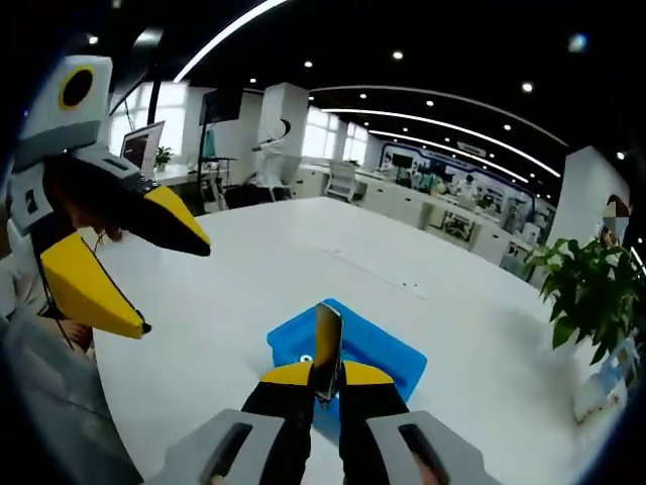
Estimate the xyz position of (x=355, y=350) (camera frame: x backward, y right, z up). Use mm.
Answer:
(-287, 43, -134)

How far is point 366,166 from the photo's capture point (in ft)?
18.178

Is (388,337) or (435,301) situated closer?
(388,337)

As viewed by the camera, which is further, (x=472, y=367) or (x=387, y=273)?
(x=387, y=273)

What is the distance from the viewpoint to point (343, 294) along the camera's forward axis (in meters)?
0.413

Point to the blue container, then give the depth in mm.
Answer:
(353,349), 288 mm

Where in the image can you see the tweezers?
[325, 349]

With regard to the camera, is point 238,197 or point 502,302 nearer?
point 502,302

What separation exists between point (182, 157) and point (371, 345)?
4488 millimetres

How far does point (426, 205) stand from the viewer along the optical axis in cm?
241.8

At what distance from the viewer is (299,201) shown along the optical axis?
1022 mm

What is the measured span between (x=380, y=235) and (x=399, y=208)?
1.940 m

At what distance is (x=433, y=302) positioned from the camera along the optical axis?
433 mm

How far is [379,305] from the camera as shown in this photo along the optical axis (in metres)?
0.398

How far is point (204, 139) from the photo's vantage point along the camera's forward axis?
4.637ft

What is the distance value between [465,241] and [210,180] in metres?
4.623

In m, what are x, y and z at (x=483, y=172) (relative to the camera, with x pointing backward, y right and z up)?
(-4.194, 4.217, 2.275)

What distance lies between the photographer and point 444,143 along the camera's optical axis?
446.8 centimetres

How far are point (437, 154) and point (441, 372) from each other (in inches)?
243.68
